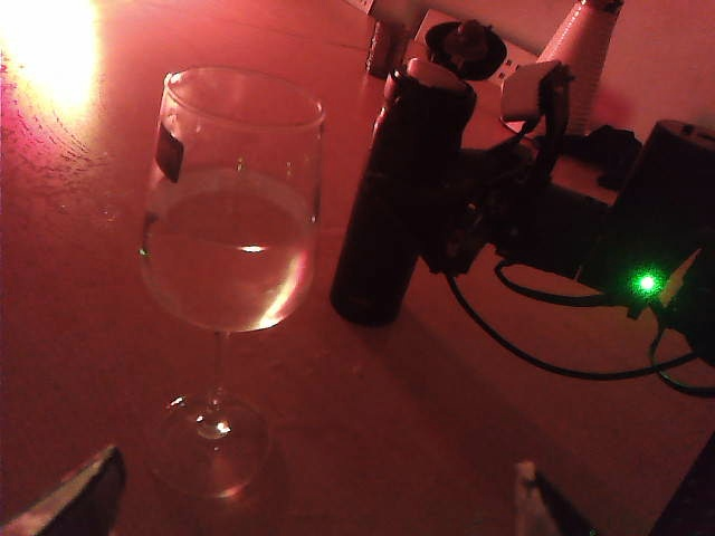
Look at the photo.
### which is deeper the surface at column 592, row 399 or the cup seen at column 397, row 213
surface at column 592, row 399

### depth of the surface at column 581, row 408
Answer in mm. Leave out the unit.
423

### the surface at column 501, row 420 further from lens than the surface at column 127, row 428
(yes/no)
Yes

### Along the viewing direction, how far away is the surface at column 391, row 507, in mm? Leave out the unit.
314

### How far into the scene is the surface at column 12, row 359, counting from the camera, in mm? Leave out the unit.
337

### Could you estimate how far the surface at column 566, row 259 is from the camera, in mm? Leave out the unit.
335

